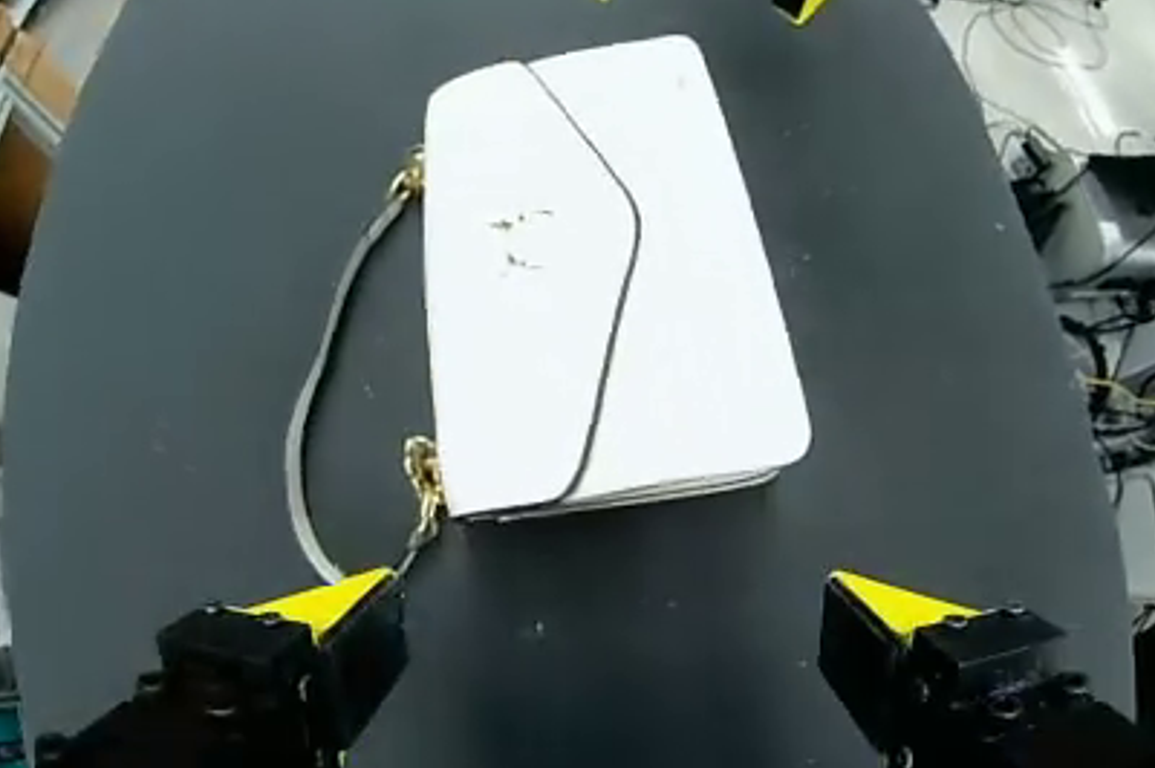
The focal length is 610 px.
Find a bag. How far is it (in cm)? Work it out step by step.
Location: (599, 278)
Edges: (424, 308), (766, 251)
Apparent size = √((766 − 424)² + (308 − 251)²) = 347 px
Real size ≈ 13.8 cm
Distance = focal length × real size ÷ apparent size = 610 × 13.8 ÷ 347 = 24.3 cm
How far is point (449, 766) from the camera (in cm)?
22.9
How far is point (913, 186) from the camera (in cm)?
30.4
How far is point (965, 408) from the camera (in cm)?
27.0
